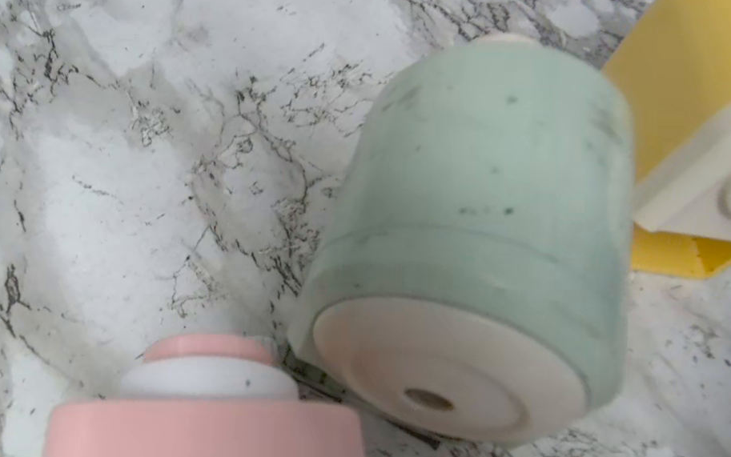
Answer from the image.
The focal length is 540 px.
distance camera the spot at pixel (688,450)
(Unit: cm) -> Around 19 cm.
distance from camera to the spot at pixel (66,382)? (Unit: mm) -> The spot at pixel (66,382) sits about 143 mm away.
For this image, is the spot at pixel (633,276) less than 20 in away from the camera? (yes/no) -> Yes
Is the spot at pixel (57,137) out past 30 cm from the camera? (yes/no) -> No
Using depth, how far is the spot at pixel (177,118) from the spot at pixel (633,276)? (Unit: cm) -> My estimate is 17 cm.
